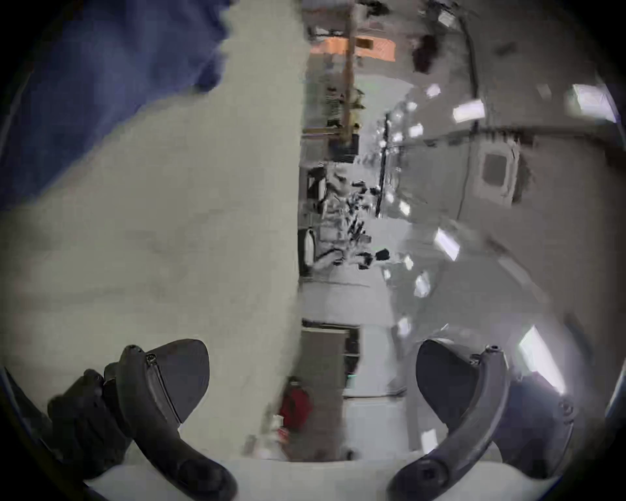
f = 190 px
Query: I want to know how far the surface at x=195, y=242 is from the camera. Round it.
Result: About 0.26 m from the camera.
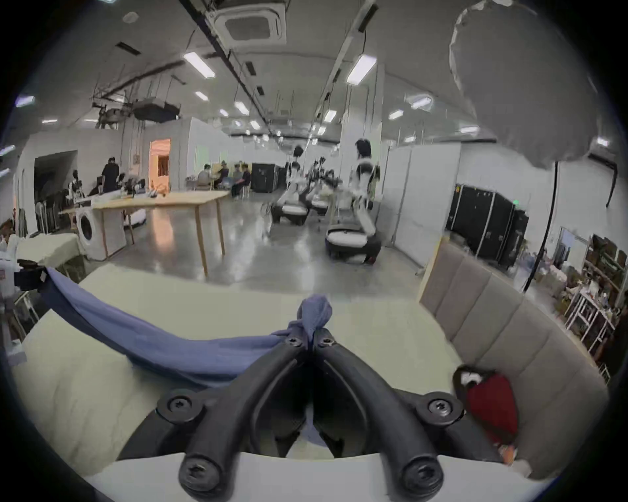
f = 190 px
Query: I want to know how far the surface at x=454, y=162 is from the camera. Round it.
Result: About 1.65 m from the camera.
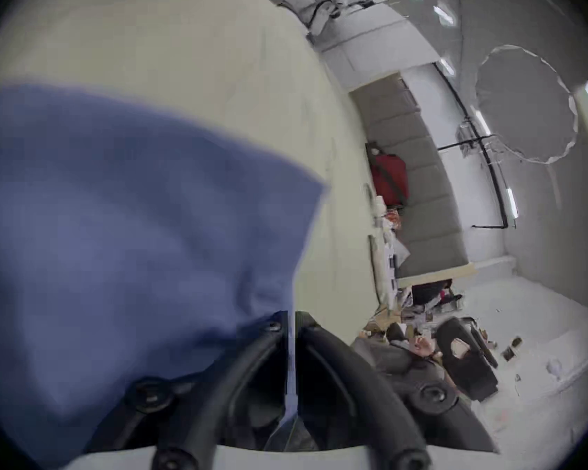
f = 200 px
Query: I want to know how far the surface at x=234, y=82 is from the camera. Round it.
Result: About 0.18 m from the camera.
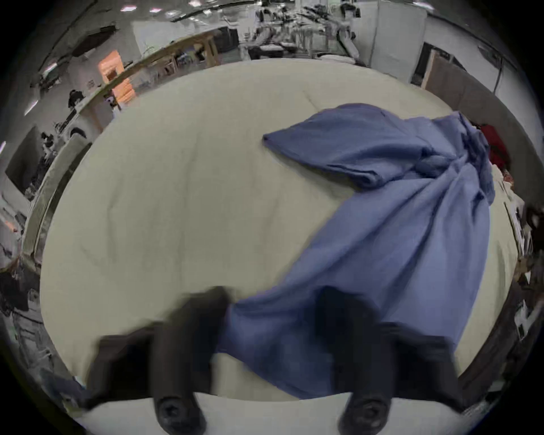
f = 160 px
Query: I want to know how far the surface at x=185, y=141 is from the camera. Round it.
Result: About 0.24 m from the camera.
